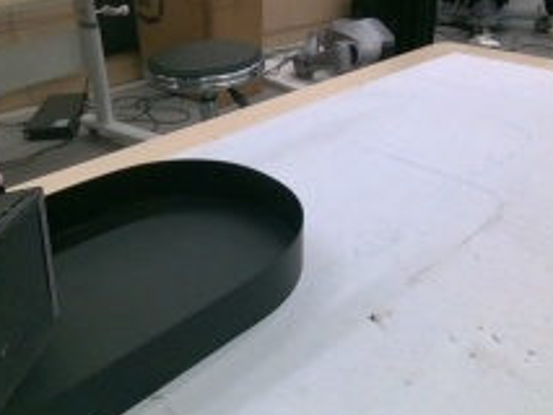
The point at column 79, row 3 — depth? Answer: That's 183.6 cm.
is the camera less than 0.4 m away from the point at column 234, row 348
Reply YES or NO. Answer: YES
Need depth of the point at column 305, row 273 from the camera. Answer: It's about 32.7 cm away.
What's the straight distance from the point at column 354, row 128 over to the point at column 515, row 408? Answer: The distance is about 31.6 cm.
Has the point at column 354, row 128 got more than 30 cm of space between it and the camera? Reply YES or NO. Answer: YES
